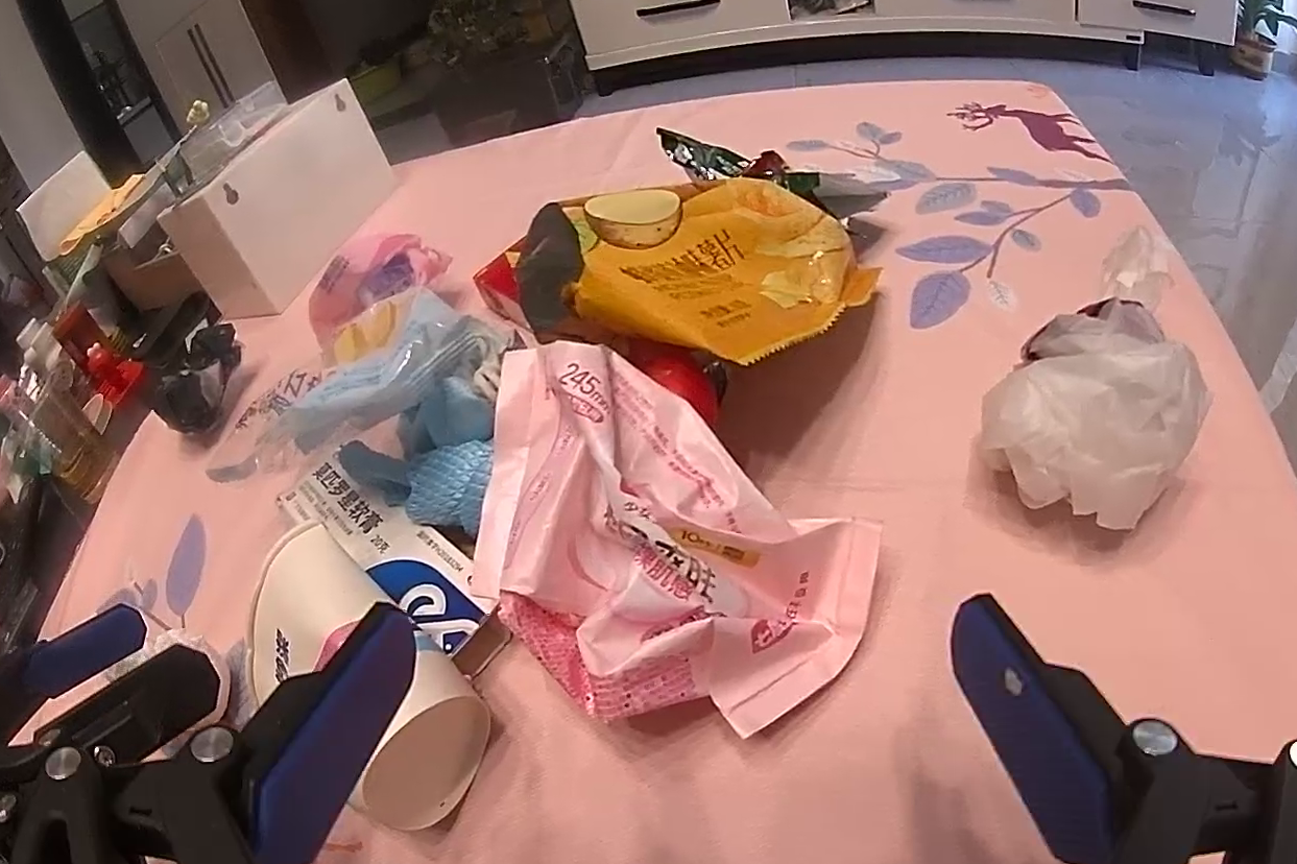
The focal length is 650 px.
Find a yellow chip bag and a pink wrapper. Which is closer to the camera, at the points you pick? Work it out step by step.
Yellow chip bag: at (707, 267), depth ~ 22.6 cm
Pink wrapper: at (676, 538), depth ~ 16.6 cm
Depths: 16.6 < 22.6
Closer: pink wrapper
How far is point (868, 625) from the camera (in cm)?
18.8
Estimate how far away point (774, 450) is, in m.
0.241
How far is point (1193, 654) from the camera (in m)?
0.148
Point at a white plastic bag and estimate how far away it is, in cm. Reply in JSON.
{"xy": [1094, 413], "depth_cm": 16.0}
